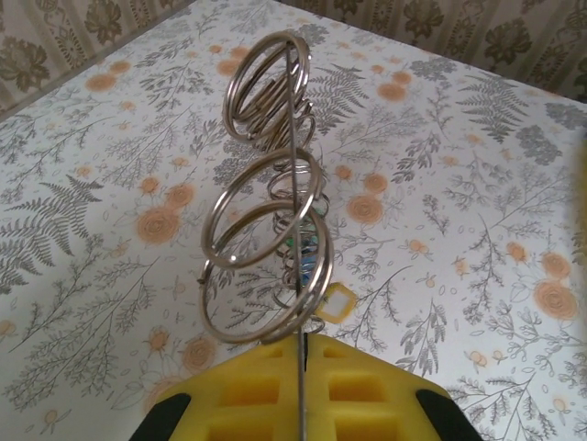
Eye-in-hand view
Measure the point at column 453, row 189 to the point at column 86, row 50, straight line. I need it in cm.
~56.9 centimeters

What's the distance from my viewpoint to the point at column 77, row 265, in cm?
~34.1 centimeters

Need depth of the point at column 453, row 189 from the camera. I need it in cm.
~41.4 centimeters

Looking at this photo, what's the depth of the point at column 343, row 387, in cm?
~7.2 centimeters

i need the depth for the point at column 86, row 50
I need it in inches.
~21.4 inches

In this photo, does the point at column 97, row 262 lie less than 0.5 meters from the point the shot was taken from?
Yes

